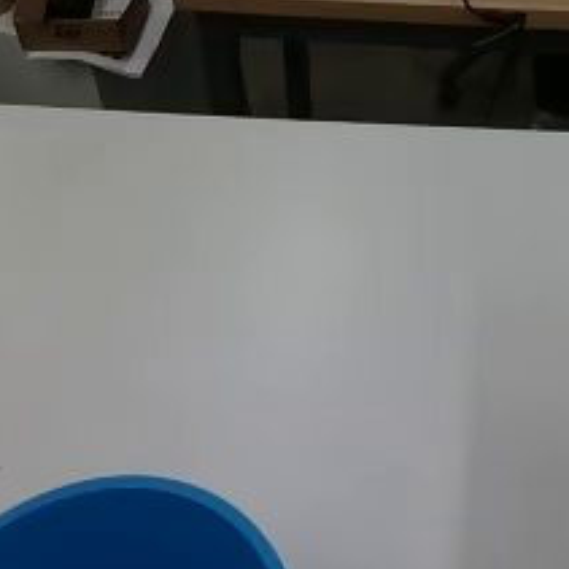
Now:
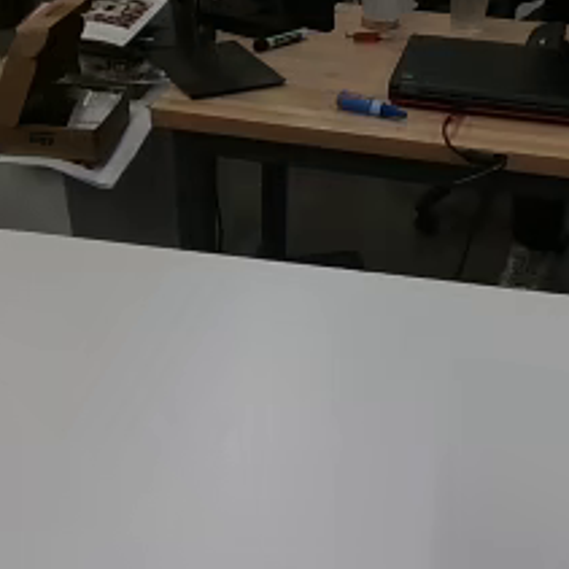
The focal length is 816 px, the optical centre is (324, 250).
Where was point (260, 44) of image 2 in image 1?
out of view
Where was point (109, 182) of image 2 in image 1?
[137, 71]
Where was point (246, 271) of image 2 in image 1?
[282, 130]
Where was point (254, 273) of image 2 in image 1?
[289, 132]
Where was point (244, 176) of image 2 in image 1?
[264, 63]
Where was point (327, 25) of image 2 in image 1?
out of view
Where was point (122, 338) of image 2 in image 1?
[177, 194]
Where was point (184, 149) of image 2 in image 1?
[208, 31]
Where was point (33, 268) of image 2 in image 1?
[89, 139]
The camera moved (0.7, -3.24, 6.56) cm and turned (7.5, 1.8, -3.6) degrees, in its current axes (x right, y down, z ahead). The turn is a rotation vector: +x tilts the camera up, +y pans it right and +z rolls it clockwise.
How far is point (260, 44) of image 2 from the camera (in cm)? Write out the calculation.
Match in image 1: out of view, so can't triangulate
Depth ≈ 144.3 cm
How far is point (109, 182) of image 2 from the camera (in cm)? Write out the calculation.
Match in image 1: (137, 71)
Lens distortion: small
With the camera's turn undone = (137, 71) rotated by (-7.5, -1.8, 3.6) degrees = (122, 168)
Parallax in y = 168 - 182 = -14 px
Pixels from centre = 168 - 250 = -82 px
Depth = (focal length * move down - pixels from centre * move ahead) / parallax = (816 * (-3.24) - (-82) * 6.56) / (-14) = (-2643.84 - (-537.92)) / (-14) = -2105.92 / (-14) = 150.4 cm
